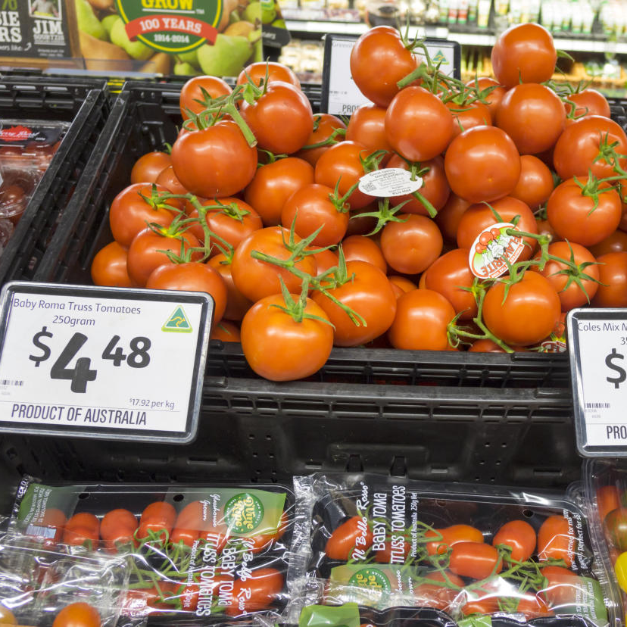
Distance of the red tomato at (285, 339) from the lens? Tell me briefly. It's roughly 61.4 cm from the lens.
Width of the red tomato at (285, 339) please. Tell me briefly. About 6.8 cm.
